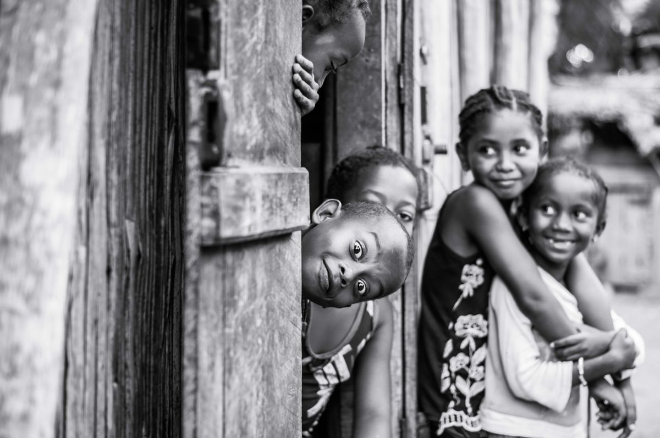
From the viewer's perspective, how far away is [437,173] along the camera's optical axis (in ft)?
10.6

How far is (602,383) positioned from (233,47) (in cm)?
217

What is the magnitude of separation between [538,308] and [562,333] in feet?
0.44

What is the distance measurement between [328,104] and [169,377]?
152 centimetres

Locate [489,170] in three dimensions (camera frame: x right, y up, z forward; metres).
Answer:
(0.56, 0.17, 2.55)

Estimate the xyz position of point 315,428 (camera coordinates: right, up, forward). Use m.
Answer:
(-0.06, -0.80, 2.74)

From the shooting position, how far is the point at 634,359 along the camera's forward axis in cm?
270

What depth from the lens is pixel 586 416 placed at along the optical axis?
2811mm

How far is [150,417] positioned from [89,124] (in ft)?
1.71

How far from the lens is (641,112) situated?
10766 mm

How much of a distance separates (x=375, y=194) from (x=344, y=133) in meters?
0.36

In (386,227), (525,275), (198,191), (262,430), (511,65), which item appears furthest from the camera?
(511,65)

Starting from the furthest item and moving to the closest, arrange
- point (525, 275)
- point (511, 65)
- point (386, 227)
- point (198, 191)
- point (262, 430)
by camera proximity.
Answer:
point (511, 65) → point (525, 275) → point (386, 227) → point (262, 430) → point (198, 191)

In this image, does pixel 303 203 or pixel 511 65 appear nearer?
pixel 303 203

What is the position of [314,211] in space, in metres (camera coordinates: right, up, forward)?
(-0.04, 0.02, 1.97)

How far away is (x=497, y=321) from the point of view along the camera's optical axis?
258 cm

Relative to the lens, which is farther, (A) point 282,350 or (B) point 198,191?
(A) point 282,350

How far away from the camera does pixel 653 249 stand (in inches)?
447

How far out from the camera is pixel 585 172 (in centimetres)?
262

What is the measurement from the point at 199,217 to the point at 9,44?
350 mm

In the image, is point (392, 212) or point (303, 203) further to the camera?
point (392, 212)

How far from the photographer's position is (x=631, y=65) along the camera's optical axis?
1424 centimetres

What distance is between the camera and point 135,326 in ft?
3.98
